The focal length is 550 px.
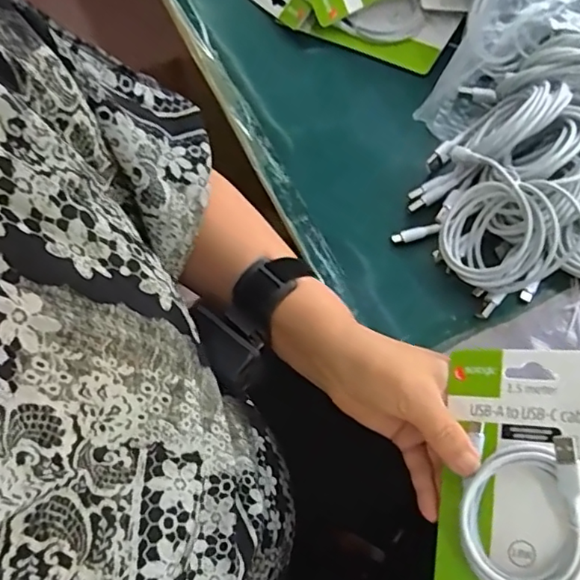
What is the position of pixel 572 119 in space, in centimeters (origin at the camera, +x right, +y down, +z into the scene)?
(21.4, -12.5, 41.7)

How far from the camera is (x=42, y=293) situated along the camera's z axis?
0.793 ft

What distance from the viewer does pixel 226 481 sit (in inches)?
13.05

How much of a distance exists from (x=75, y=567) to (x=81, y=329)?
0.320 ft

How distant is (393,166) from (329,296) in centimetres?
18.2

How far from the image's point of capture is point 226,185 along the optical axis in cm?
44.1

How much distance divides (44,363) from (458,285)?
1.030 ft

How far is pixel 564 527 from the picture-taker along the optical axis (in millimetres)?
272

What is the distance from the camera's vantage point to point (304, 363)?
37.8cm

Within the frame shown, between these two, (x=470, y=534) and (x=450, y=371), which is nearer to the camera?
(x=470, y=534)

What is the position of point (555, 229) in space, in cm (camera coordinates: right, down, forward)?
(19.6, -4.2, 39.7)

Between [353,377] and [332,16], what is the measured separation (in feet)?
1.345

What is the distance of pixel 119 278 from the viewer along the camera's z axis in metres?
0.267

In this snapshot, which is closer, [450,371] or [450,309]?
[450,371]

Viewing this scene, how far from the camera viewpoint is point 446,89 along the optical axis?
0.515 m

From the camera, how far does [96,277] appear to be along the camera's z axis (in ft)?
0.844

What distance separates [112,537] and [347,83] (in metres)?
0.492

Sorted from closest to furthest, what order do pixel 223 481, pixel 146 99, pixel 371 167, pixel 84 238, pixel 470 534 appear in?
pixel 84 238, pixel 470 534, pixel 223 481, pixel 146 99, pixel 371 167

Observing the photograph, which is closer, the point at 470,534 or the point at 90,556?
the point at 90,556

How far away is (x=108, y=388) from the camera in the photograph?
0.832 feet

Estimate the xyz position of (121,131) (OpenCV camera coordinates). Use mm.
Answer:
(-93, -86, 349)

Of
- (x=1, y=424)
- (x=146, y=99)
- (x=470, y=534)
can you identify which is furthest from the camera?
(x=146, y=99)

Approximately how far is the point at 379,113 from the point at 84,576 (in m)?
0.467
